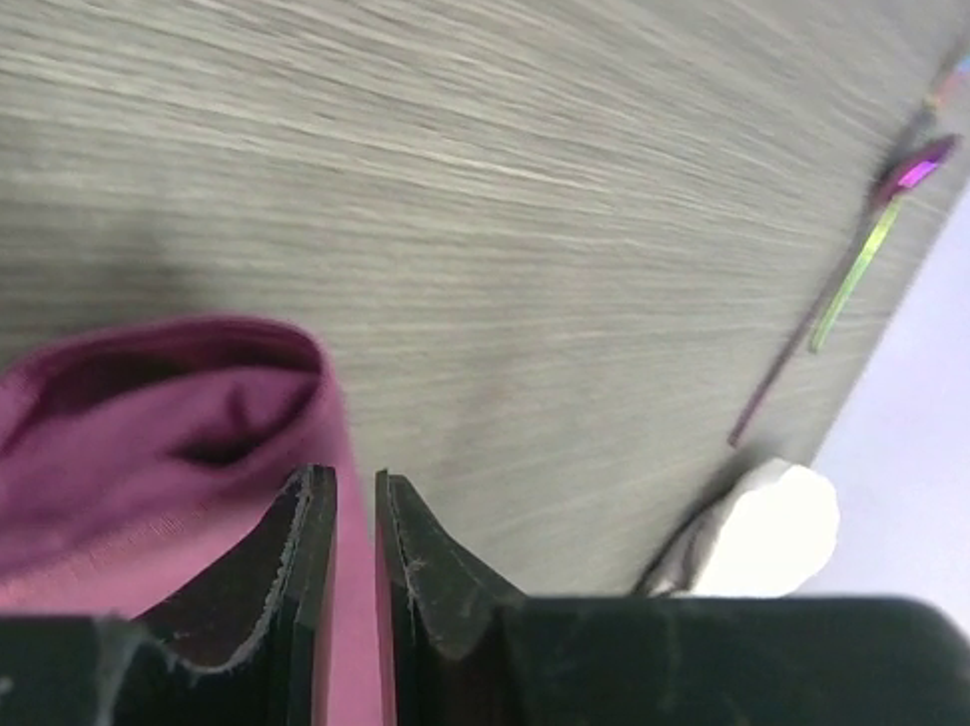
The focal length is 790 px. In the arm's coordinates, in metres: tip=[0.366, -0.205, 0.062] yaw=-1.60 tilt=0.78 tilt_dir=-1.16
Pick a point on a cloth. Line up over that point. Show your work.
Cloth: pixel (130, 451)
Going straight down, the gripper lands at: (308, 451)
Error right in the image ≈ -0.028 m
Error up in the image ≈ 0.003 m
Image right, in the arm's axes = (cos(yaw), sin(yaw)) = (cos(-1.60), sin(-1.60)) = (-0.029, -1.000)
Image up, in the arm's axes = (-sin(yaw), cos(yaw)) = (1.000, -0.029)
Move = error right * image right + error up * image up = -0.028 * (-0.029, -1.000) + 0.003 * (1.000, -0.029) = (0.004, 0.028) m
New position = tip + move = (0.366, -0.205) + (0.004, 0.028) = (0.370, -0.177) m
Distance to move = sqrt(0.004^2 + 0.028^2) = 0.028 m
Lined up to begin with (within 0.02 m)? 0.028 >= 0.02, so no
